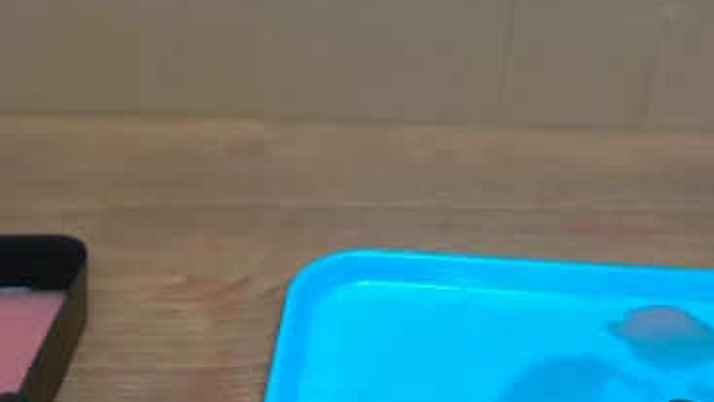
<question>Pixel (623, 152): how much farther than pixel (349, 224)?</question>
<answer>4.9 inches</answer>
